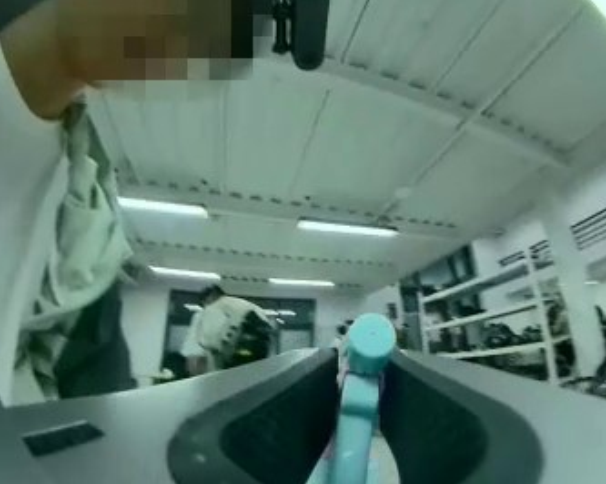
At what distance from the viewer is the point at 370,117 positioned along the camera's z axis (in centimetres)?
207.9

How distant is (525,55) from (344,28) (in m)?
1.327

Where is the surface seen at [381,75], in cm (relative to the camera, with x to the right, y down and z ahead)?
(52.4, -118.6, 168.6)

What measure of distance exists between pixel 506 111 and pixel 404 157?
1054 mm

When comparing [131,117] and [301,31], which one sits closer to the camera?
[301,31]

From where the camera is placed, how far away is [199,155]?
2.640 meters

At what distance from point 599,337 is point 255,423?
10.747 ft

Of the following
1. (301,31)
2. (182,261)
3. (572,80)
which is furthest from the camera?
(182,261)

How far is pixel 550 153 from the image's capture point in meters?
2.009

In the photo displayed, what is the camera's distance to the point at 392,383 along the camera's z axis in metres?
0.095

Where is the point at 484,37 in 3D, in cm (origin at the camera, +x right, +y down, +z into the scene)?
(115.0, -135.4, 126.3)

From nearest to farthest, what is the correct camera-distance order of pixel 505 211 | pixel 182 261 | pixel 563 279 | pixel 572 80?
pixel 572 80
pixel 563 279
pixel 505 211
pixel 182 261

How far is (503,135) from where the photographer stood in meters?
1.860

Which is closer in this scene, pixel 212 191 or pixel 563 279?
pixel 563 279

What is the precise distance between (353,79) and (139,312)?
5351 millimetres

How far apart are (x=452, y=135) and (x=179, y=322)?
5324 mm

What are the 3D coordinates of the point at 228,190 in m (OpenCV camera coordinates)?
(-0.886, -0.598, 3.205)

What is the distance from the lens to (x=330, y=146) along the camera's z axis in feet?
8.003

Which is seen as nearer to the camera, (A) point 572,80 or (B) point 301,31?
(B) point 301,31

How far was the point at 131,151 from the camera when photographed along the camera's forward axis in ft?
8.486

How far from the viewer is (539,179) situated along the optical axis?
243.9 centimetres

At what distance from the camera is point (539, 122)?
1818mm

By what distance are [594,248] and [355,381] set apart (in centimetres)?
513.2
